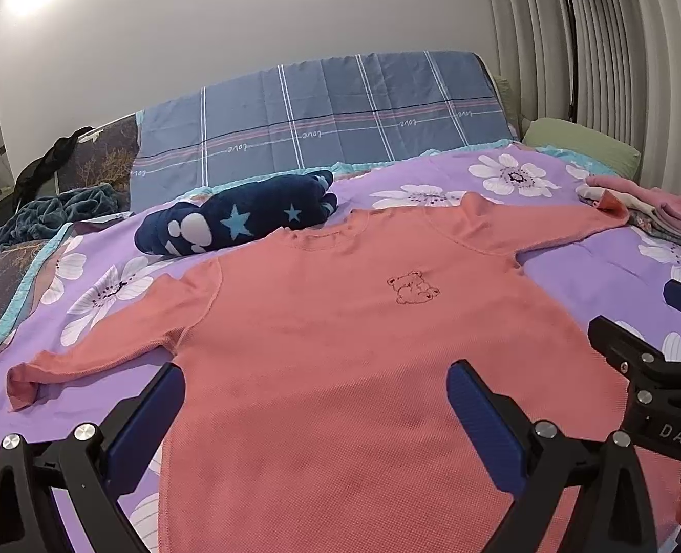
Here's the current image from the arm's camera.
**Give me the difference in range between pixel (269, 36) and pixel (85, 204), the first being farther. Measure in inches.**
8 inches

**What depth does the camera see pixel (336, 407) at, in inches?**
9 inches

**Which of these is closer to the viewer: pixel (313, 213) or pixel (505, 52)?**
pixel (313, 213)

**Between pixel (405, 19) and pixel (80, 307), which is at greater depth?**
pixel (405, 19)

